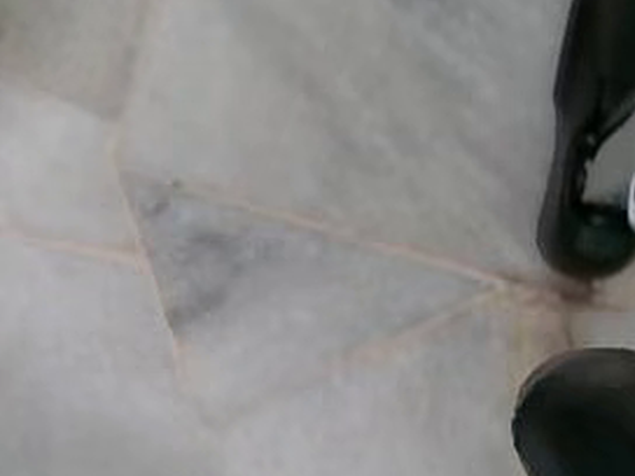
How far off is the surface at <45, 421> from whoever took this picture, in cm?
about 65.4 centimetres
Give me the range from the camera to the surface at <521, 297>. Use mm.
about 618 millimetres
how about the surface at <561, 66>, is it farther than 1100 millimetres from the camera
no
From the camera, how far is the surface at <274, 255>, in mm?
about 623 millimetres
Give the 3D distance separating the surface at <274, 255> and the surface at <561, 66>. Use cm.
about 20.3 centimetres
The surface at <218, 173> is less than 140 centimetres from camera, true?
yes
